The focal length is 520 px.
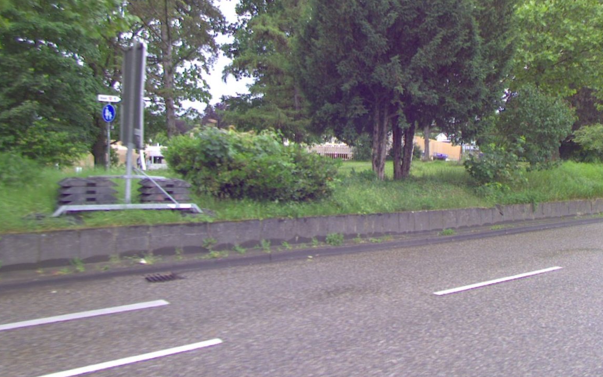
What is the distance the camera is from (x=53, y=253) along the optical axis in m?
7.60

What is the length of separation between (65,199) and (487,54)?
10.5m

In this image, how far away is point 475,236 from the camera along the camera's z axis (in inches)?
475

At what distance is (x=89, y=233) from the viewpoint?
7.81m

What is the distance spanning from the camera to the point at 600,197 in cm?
1669

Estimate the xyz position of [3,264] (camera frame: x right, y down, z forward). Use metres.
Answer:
(-3.93, 0.96, 7.23)

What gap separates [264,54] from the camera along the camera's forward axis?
24.0 meters

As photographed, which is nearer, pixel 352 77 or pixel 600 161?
pixel 352 77

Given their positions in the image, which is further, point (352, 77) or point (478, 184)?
point (478, 184)

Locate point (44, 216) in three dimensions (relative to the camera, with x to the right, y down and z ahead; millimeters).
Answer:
(-3615, 369, 7638)

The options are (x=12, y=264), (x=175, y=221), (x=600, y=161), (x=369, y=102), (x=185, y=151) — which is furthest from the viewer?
(x=600, y=161)

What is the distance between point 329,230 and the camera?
10.4 m

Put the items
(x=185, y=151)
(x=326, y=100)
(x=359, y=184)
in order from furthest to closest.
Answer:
(x=326, y=100) → (x=359, y=184) → (x=185, y=151)

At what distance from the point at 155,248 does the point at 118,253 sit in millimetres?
562

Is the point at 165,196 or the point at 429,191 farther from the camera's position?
the point at 429,191

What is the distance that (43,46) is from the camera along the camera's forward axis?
24754mm

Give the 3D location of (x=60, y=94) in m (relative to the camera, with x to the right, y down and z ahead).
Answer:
(-10.67, -4.06, 23.78)

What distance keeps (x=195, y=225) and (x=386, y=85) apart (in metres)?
6.02

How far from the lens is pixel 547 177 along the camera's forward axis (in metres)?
16.9

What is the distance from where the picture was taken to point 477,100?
42.8 ft

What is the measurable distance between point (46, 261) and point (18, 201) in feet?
3.50

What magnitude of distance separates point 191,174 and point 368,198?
3.82 m

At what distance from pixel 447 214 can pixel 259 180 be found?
16.6 feet
